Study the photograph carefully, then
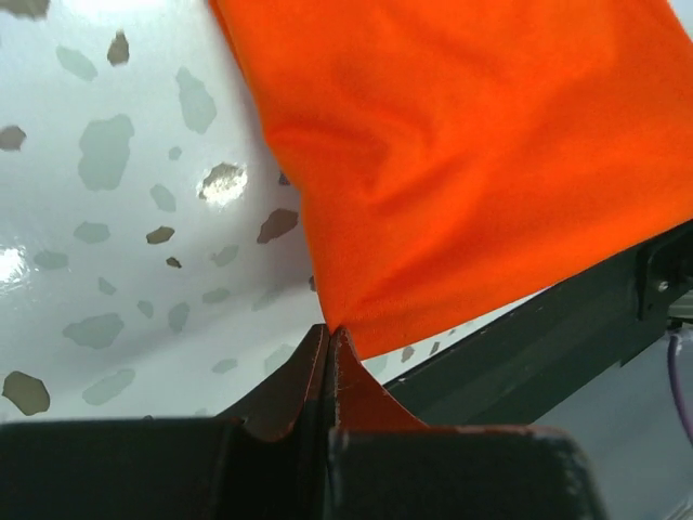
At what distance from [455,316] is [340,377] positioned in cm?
9.4

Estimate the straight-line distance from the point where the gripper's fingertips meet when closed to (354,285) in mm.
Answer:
19

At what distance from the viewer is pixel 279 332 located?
203 mm

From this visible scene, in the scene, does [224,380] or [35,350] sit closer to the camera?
[35,350]

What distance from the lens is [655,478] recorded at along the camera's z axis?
1.692 feet

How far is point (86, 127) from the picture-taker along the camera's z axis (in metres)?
0.140

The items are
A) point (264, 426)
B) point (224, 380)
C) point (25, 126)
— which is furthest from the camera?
point (224, 380)

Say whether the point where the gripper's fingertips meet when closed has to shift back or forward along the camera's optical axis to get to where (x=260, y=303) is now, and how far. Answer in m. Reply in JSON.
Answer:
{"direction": "forward", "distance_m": 0.045}

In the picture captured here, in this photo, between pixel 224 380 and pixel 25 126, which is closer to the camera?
pixel 25 126

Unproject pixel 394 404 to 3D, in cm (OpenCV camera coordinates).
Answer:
(0.8, 2.7, 8.1)

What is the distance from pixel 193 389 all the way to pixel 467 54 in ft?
0.633

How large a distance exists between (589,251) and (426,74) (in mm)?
118

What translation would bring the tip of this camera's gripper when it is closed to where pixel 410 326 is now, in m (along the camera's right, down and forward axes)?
(0.031, 0.000, 0.019)

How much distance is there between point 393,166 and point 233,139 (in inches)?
2.53

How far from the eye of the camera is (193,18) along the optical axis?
0.475 ft

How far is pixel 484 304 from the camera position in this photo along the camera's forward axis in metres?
0.183

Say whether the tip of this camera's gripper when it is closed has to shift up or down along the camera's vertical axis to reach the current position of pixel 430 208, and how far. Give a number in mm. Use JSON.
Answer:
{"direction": "up", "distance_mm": 47}

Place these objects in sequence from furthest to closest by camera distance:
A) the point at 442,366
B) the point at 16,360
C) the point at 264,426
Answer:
the point at 442,366 > the point at 16,360 > the point at 264,426

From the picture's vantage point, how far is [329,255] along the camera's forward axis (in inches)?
5.88

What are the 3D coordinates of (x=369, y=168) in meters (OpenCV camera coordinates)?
(0.006, -0.038, 0.168)

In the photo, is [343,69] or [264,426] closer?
[264,426]

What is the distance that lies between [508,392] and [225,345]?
0.212 m

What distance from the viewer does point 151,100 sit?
5.77 inches

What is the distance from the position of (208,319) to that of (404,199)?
0.098 meters

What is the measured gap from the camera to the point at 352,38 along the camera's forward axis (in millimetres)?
161

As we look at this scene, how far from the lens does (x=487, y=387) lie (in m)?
0.290

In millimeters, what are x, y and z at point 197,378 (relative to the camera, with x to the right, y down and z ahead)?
(-70, 52, 190)
